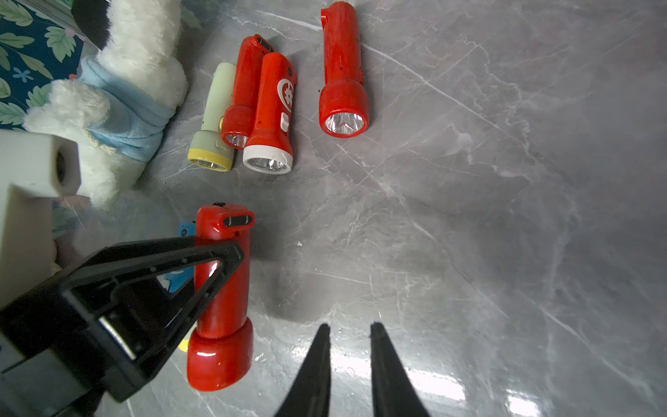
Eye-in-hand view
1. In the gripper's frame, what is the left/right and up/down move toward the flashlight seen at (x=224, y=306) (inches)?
3.4 inches to the left, 1.8 inches down
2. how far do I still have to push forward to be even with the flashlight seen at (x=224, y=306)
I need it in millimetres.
54 millimetres
